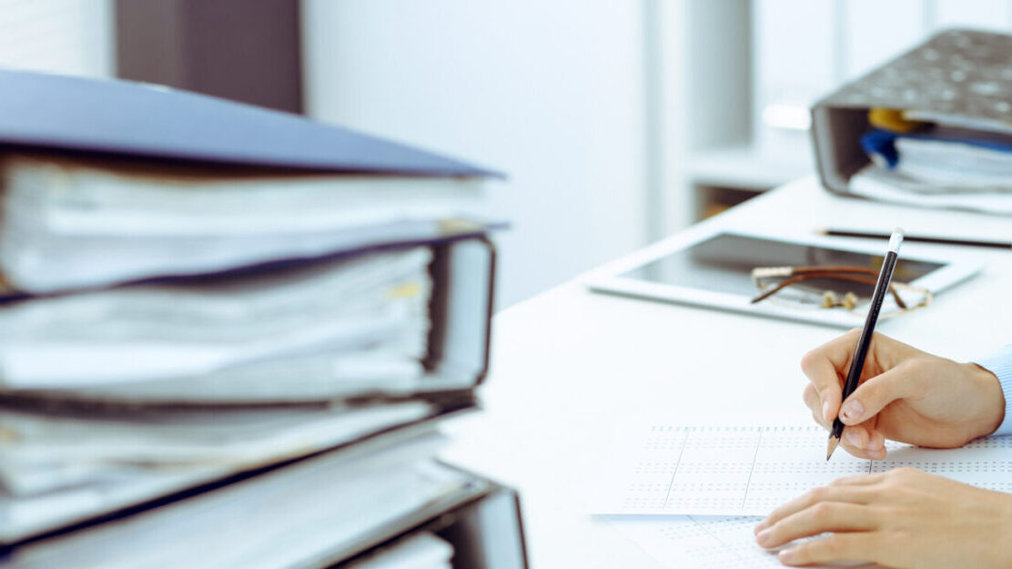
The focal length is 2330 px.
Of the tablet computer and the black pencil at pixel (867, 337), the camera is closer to the black pencil.
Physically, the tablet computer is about 0.9 feet in length.
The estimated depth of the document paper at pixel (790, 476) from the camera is 4.2 feet.
